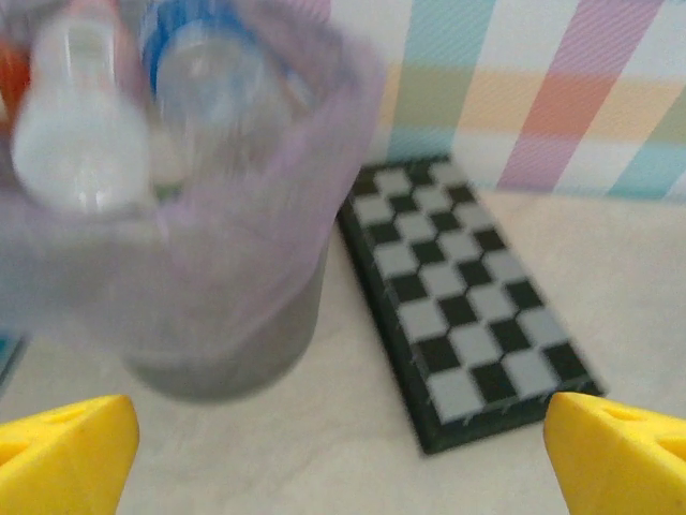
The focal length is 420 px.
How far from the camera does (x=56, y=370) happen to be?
16.62 inches

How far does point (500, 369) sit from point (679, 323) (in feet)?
0.870

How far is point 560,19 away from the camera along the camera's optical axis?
17.89 inches

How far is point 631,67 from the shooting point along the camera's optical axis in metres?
0.493

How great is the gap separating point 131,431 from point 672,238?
0.706m

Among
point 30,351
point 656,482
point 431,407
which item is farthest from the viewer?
point 30,351

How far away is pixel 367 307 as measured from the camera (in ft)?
1.590

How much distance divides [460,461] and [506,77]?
0.435 m

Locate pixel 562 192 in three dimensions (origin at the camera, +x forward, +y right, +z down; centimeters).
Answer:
(64.5, 34.8, -10.2)

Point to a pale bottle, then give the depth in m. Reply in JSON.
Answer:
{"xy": [75, 129], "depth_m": 0.177}

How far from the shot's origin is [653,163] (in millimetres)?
599

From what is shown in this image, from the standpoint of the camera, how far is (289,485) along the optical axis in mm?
370

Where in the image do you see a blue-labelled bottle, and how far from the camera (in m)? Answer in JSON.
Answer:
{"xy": [209, 81], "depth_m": 0.223}

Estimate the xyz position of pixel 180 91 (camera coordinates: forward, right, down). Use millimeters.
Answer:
(225, -84, -90)

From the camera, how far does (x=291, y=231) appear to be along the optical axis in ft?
0.654

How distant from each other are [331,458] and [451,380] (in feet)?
0.435

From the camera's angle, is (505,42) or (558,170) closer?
(505,42)

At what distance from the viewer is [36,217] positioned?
172 mm

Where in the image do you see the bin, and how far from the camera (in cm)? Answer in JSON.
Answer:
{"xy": [225, 290], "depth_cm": 20.4}

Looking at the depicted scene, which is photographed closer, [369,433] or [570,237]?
[369,433]
